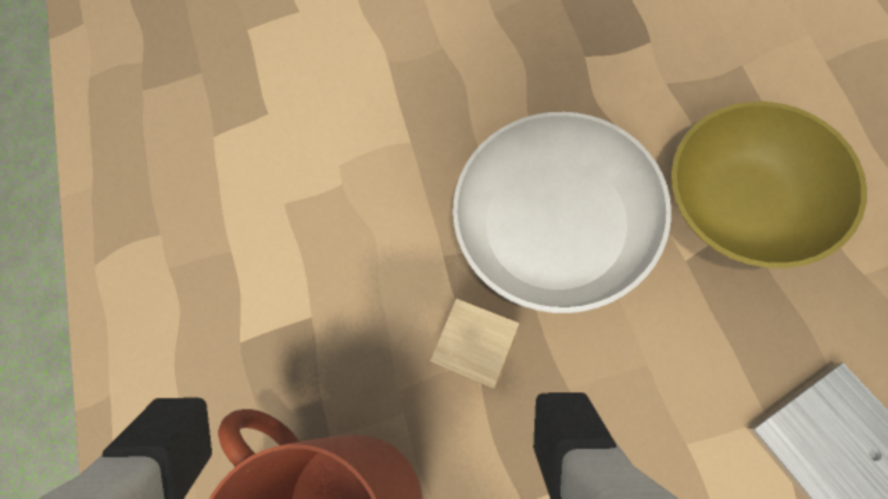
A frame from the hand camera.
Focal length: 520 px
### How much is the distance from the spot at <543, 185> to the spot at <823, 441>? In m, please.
0.207 meters

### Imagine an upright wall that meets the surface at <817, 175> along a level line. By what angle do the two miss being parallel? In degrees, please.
41 deg

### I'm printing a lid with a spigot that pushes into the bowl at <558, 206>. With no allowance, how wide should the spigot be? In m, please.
0.118 meters

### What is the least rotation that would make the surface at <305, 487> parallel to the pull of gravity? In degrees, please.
90 deg

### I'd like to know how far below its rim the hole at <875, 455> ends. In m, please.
0.004 meters

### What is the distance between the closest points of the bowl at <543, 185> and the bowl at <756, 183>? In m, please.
0.005 meters

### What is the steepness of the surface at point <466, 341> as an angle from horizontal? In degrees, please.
0 deg

